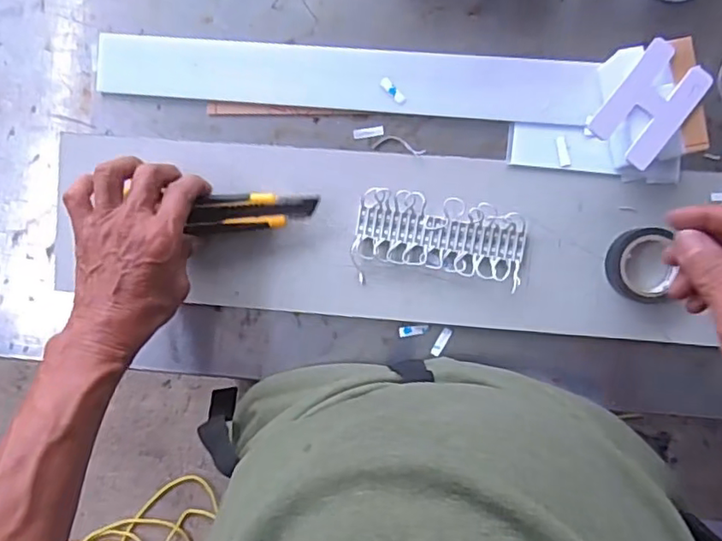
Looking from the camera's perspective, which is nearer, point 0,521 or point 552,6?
point 0,521

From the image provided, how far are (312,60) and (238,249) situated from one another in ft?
0.552

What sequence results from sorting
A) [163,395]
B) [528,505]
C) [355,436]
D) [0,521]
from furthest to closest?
[163,395] → [0,521] → [355,436] → [528,505]

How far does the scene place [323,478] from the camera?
0.286m

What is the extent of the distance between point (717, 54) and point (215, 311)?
0.458 m

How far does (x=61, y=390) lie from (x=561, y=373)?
38.2 cm

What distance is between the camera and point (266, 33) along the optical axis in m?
0.496

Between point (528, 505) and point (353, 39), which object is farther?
point (353, 39)

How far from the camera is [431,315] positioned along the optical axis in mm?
496

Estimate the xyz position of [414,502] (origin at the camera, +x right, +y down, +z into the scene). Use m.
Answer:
(0.025, 0.108, 0.275)

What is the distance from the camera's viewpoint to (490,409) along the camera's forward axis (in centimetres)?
32.9

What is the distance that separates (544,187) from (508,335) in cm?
12.6

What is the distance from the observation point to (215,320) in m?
0.512

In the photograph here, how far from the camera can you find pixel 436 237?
0.482 metres

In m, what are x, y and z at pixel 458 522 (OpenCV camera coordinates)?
(0.044, 0.114, 0.266)

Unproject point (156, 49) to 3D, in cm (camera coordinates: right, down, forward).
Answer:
(-17.3, -18.7, 49.9)

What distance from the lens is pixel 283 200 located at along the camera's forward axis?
480 millimetres

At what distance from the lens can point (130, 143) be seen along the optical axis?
0.505 metres

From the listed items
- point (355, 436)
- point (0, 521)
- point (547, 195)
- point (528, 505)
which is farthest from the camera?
point (547, 195)

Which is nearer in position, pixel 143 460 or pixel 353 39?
pixel 353 39

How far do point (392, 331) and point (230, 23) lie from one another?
29.5 centimetres

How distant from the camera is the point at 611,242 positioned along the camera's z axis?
1.575ft

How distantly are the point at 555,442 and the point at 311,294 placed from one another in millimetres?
248
